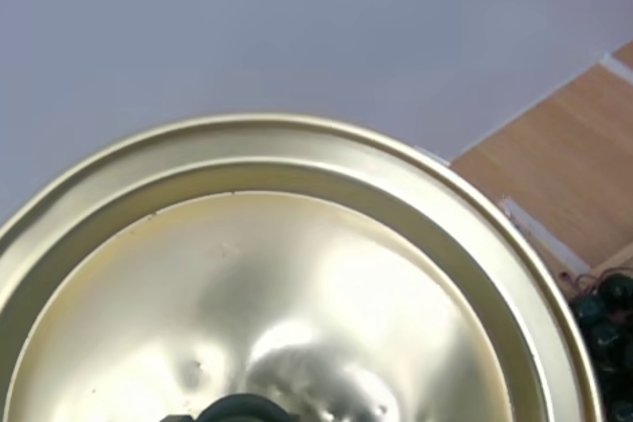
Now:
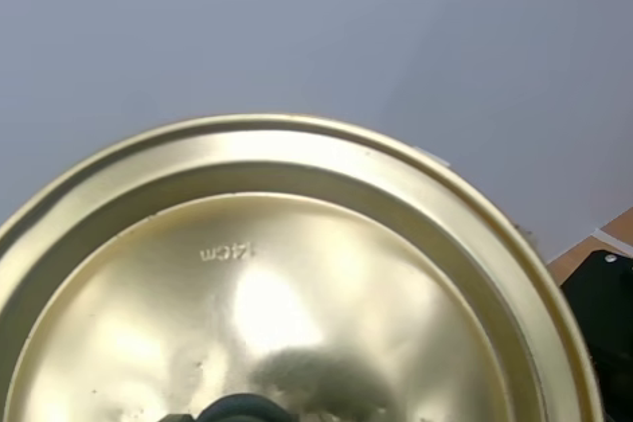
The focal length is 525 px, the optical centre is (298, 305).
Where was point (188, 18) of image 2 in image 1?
out of view
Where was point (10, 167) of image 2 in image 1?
out of view
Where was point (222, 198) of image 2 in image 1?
moved
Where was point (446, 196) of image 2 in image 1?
moved
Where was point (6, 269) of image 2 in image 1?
moved
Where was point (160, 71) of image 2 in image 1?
out of view
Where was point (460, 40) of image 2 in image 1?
out of view
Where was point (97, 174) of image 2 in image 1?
moved
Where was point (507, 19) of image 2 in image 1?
out of view
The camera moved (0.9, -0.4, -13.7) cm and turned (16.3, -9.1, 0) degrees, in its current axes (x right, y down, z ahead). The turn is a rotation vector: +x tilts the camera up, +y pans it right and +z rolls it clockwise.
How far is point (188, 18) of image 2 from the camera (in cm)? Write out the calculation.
In image 1: out of view, so can't triangulate
Depth ≈ 29.2 cm
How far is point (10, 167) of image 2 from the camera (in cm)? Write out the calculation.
In image 1: out of view, so can't triangulate
Depth ≈ 29.2 cm
